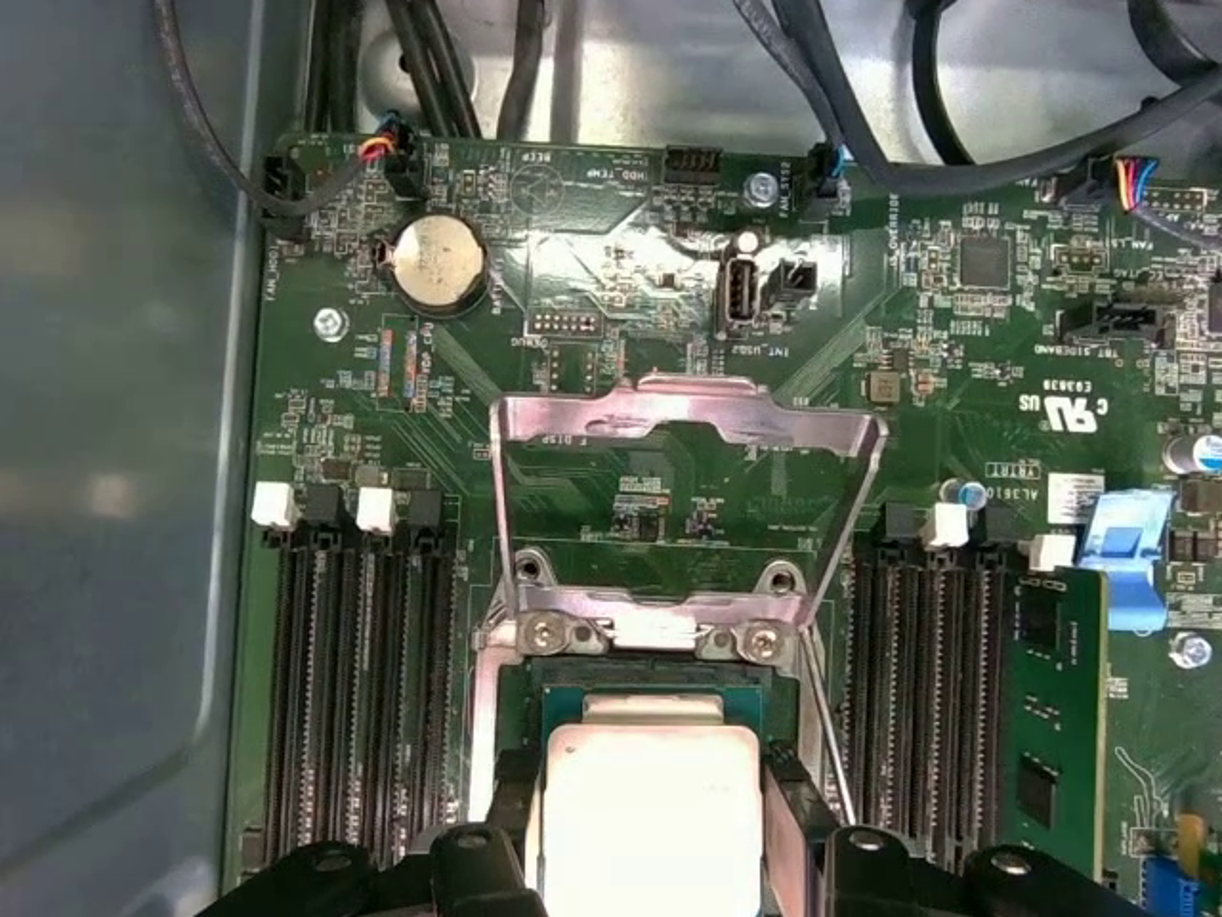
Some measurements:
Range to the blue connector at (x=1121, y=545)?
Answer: 16.5 cm
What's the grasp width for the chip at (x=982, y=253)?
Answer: 1.1 cm
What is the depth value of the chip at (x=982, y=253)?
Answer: 17.1 cm
